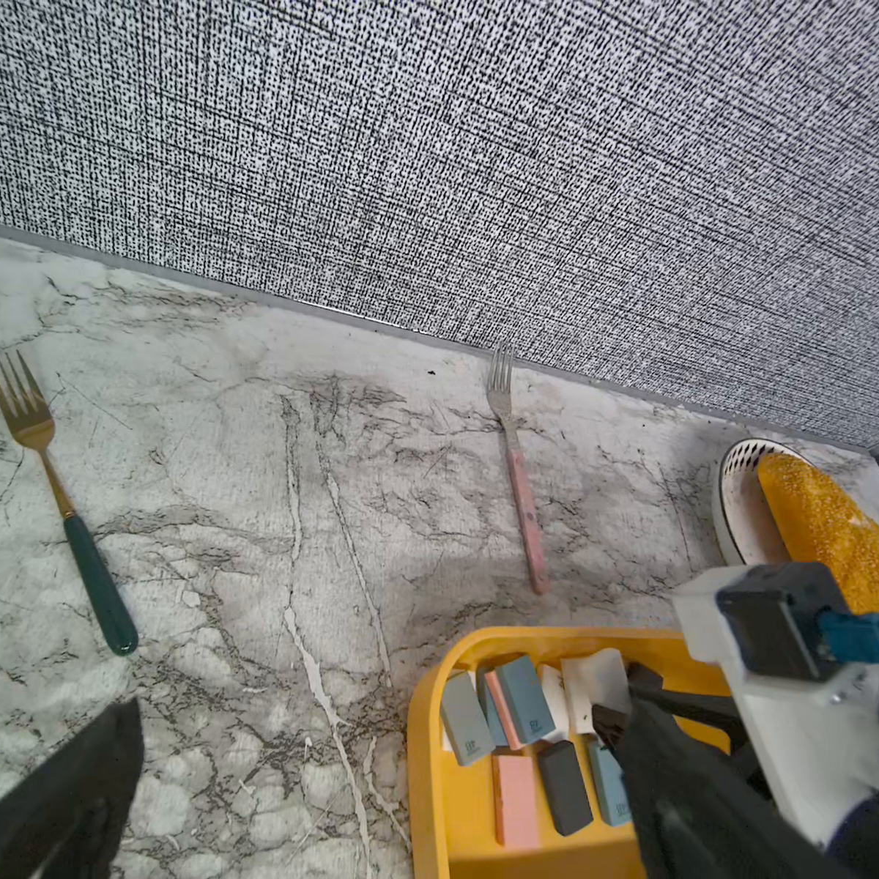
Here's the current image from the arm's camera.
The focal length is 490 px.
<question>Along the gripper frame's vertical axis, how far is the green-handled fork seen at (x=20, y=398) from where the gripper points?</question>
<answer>In the gripper's own frame, the vertical correction needed to align with the green-handled fork seen at (x=20, y=398) is 2.7 cm down.</answer>
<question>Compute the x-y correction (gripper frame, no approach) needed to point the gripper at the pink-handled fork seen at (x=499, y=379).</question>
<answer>The alignment correction needed for the pink-handled fork seen at (x=499, y=379) in the gripper frame is 12.0 cm right and 6.7 cm down.</answer>
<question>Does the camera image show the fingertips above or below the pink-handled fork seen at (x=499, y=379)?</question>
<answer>The fingertips appear below the pink-handled fork seen at (x=499, y=379) in the camera image.</answer>
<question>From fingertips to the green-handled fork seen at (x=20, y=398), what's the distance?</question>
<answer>roughly 31.9 cm</answer>
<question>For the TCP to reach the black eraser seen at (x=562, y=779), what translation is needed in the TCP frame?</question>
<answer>I'd say 12.0 cm right, 22.4 cm down and 12.3 cm forward.</answer>
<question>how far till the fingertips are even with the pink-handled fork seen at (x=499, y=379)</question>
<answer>Looks like 37.3 cm.</answer>
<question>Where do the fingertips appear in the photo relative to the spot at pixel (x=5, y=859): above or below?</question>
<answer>In the photo, the fingertips are above the spot at pixel (x=5, y=859).</answer>
